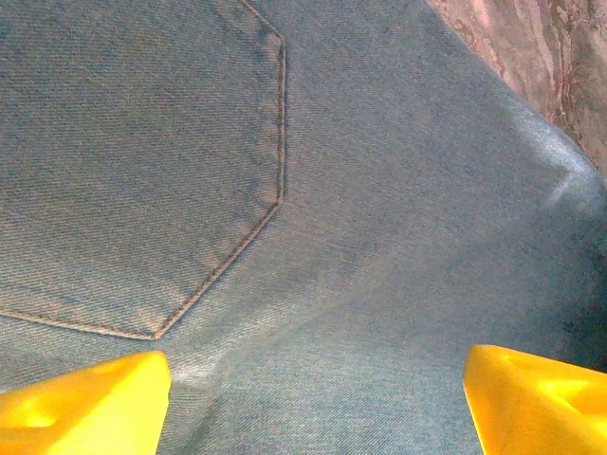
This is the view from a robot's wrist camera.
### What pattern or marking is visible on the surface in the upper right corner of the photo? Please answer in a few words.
Marble-like streaks and veins

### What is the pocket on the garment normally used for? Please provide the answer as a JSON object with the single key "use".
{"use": "holding small personal items"}

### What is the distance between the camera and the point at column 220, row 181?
Roughly 18.0 cm from the viewpoint.

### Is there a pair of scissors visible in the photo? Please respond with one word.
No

